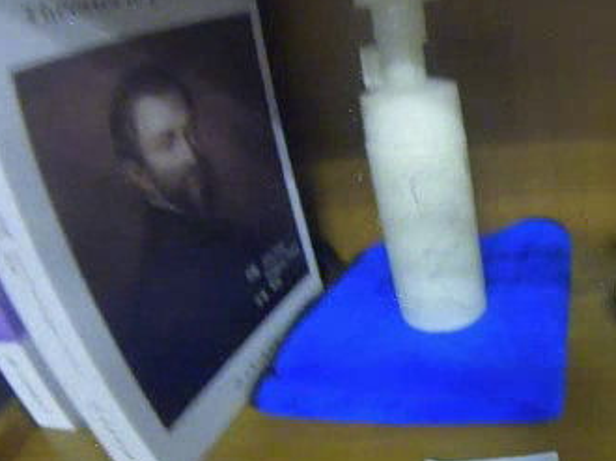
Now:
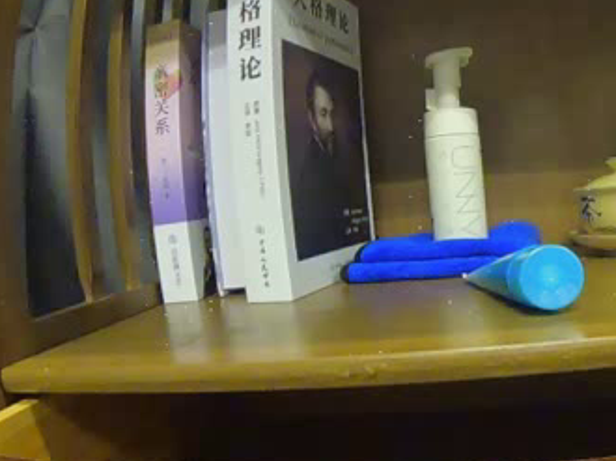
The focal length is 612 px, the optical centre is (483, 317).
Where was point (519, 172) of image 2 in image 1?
[549, 141]
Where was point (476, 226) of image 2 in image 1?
[461, 301]
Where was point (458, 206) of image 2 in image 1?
[428, 269]
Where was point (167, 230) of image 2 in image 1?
[2, 351]
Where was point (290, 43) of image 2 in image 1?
[39, 66]
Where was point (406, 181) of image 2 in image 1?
[362, 165]
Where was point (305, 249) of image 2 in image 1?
[174, 410]
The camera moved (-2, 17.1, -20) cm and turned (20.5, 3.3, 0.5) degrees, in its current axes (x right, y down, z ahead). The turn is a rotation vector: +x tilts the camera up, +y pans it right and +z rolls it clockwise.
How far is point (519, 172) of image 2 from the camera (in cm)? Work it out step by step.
Match in image 1: (549, 141)
Lens distortion: too large to triangulate
Depth ≈ 56.1 cm
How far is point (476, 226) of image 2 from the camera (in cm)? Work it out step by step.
Match in image 1: (461, 301)
Lens distortion: too large to triangulate
Depth ≈ 46.9 cm
